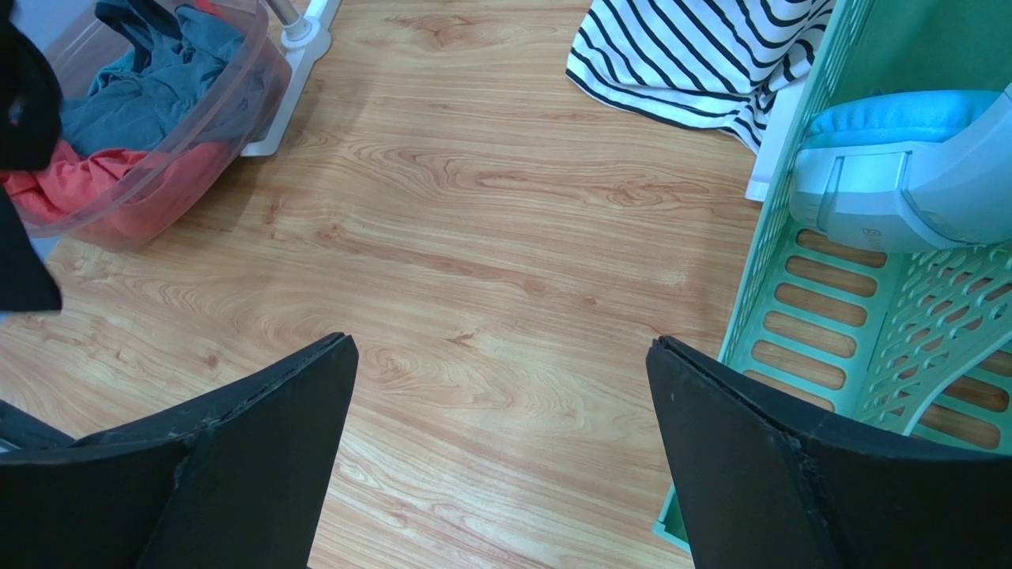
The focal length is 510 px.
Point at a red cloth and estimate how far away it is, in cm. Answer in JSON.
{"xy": [61, 190], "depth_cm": 53.6}
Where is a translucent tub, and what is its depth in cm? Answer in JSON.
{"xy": [131, 212], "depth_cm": 47.6}
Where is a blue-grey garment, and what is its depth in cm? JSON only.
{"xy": [135, 105], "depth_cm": 60.3}
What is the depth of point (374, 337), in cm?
45.6
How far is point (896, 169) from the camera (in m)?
0.191
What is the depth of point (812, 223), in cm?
24.9
